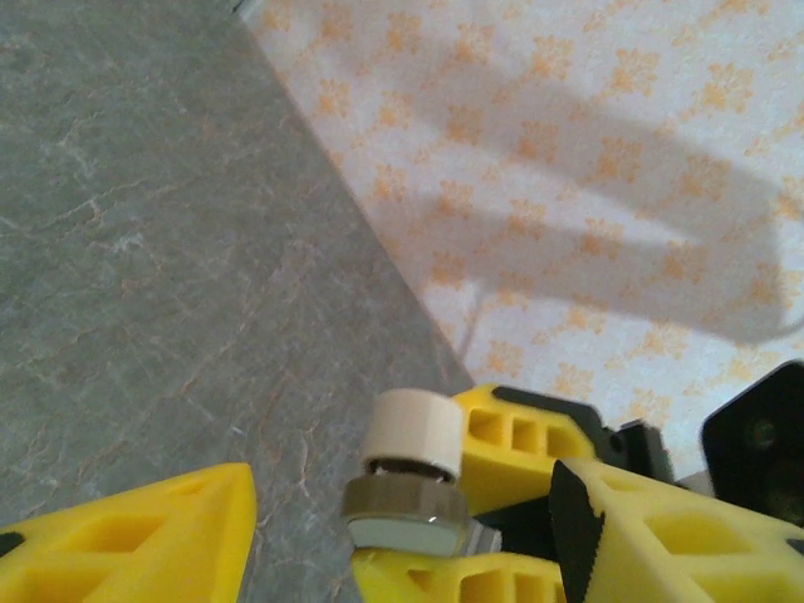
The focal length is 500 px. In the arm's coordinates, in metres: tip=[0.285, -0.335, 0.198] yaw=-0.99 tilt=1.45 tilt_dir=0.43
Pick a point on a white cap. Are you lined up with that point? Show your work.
White cap: pixel (417, 423)
Spot straight below the gripper: (386, 493)
Offset right in the image ≈ 0.002 m
Offset up in the image ≈ 0.013 m
Image right, in the arm's axes = (cos(yaw), sin(yaw)) = (cos(-0.99), sin(-0.99)) = (0.549, -0.836)
Image up, in the arm's axes = (-sin(yaw), cos(yaw)) = (0.836, 0.549)
Move = offset right * image right + offset up * image up = 0.002 * (0.549, -0.836) + 0.013 * (0.836, 0.549) = (0.012, 0.005) m
Goal = tip + move = (0.285, -0.335) + (0.012, 0.005) = (0.297, -0.330) m
Length of the move = sqrt(0.012^2 + 0.005^2) = 0.013 m
Lined up (within 0.02 m)? 0.013 < 0.02, so yes
